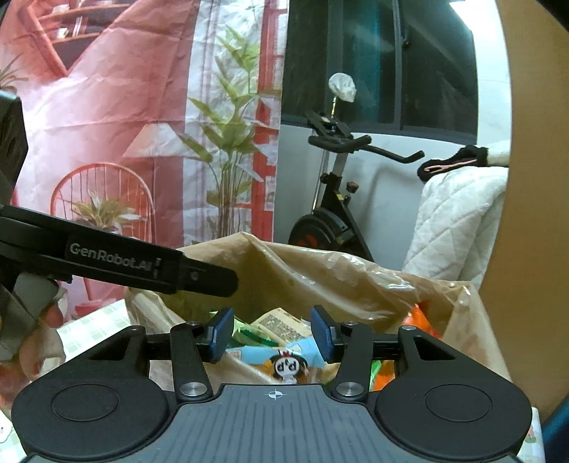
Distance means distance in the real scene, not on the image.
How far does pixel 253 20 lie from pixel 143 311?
1.13 metres

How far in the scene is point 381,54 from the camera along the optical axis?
1.19 meters

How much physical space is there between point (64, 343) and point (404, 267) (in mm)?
850

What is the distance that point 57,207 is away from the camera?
2.242ft

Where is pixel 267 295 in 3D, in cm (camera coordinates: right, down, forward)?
(-1.3, 6.0, 35.3)

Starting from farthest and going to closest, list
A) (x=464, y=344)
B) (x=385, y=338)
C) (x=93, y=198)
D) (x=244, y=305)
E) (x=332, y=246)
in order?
1. (x=332, y=246)
2. (x=93, y=198)
3. (x=244, y=305)
4. (x=464, y=344)
5. (x=385, y=338)

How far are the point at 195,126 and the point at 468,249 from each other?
3.048ft

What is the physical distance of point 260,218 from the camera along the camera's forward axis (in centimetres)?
112.1

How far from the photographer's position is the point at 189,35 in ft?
2.27

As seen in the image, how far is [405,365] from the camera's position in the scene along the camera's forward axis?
0.07m

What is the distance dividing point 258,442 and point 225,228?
1046 mm

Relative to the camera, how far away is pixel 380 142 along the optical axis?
1.22m

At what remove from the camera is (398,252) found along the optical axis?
3.955 feet

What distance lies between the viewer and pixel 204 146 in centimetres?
89.8

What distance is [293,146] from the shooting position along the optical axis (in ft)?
4.81

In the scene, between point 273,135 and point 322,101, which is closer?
point 273,135

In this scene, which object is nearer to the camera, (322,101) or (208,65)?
(208,65)

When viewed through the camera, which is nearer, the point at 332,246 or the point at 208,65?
the point at 208,65

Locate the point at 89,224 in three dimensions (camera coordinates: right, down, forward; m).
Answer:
(-0.664, -0.088, 0.770)

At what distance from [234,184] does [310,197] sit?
2.332 feet

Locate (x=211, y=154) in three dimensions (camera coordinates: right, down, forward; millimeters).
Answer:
(-244, -349, 923)

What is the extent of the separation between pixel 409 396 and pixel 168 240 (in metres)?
1.01

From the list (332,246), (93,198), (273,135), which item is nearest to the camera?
(93,198)
